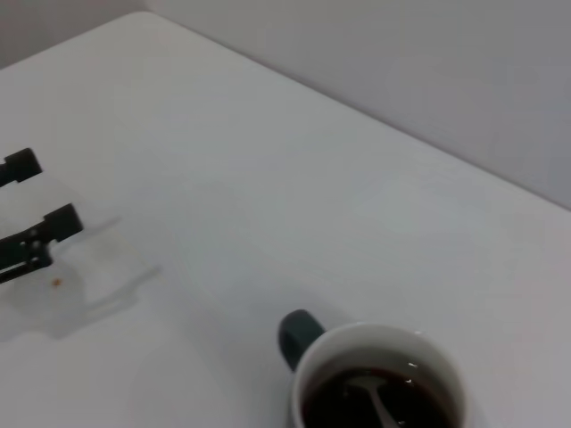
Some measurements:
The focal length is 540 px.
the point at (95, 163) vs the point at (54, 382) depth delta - 0.144 m.
